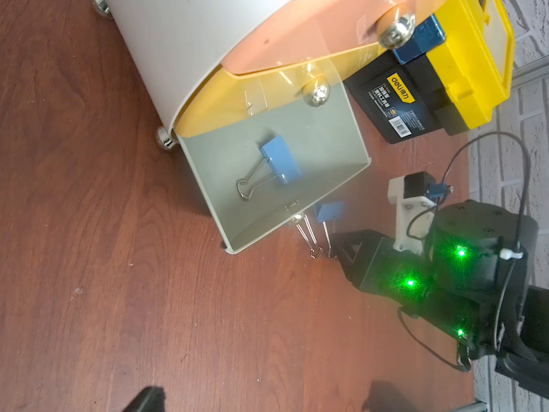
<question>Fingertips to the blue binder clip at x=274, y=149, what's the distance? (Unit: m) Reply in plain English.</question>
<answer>From the fingertips, the distance to the blue binder clip at x=274, y=149 comes to 0.285m.</answer>
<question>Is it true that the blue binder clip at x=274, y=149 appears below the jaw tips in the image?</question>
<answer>No.</answer>
